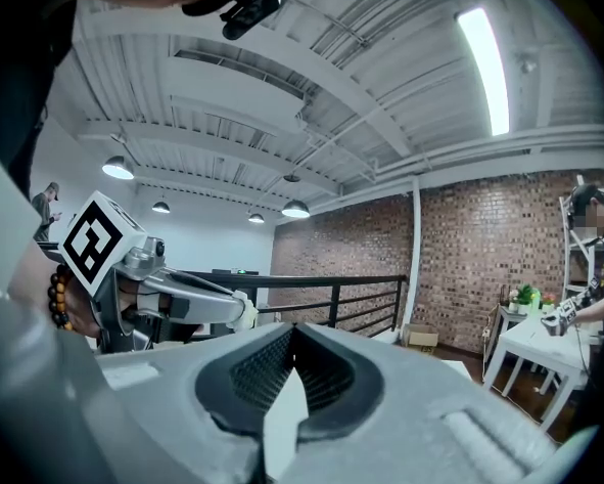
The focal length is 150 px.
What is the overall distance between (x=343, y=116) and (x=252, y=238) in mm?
4656

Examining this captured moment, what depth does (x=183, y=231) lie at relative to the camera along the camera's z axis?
4.353 meters

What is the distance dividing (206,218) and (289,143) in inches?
147.76

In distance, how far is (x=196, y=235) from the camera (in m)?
4.568

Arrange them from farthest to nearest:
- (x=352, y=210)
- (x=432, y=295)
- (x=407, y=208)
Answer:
(x=352, y=210) > (x=407, y=208) > (x=432, y=295)

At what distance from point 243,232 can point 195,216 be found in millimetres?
1769

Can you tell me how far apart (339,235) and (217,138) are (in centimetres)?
347.9

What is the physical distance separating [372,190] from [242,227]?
4.334 metres

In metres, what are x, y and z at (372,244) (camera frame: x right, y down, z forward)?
(1.352, 0.037, 2.827)

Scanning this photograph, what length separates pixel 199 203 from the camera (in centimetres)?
462.9

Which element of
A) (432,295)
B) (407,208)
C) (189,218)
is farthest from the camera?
(189,218)

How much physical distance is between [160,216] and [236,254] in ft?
9.559

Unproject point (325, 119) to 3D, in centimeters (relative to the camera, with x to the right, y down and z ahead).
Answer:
(39.5, -200.3, 213.7)

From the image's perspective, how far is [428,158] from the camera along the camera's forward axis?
6.359 feet

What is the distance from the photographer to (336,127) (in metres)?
2.278

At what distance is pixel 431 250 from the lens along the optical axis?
1892 mm

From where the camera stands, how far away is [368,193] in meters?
3.010

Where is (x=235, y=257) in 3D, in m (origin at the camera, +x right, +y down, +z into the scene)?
(-2.342, 0.540, 5.162)

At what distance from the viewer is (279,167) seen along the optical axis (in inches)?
129.72

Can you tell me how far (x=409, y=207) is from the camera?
2.298 metres

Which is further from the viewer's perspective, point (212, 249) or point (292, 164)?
point (212, 249)

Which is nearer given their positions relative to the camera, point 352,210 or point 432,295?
point 432,295

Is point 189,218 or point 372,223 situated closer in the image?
point 372,223
